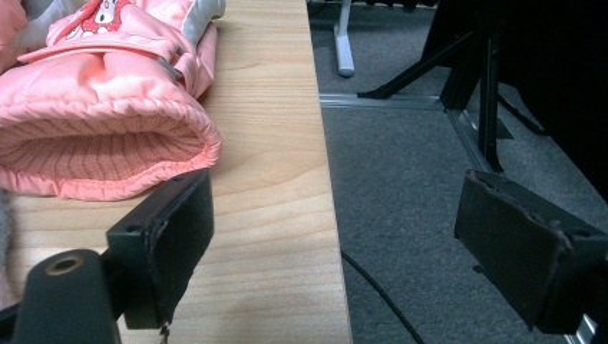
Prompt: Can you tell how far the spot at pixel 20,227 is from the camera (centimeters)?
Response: Estimated at 13.3 cm.

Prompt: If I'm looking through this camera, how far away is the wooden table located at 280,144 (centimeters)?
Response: The wooden table located at 280,144 sits about 17.6 cm away.

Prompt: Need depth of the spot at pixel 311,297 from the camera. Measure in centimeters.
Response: I'd say 11.9 cm.

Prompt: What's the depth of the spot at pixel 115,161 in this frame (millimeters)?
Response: About 131 mm.

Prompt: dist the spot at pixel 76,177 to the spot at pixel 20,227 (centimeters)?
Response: It's about 3.1 cm.

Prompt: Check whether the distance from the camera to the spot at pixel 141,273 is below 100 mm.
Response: Yes

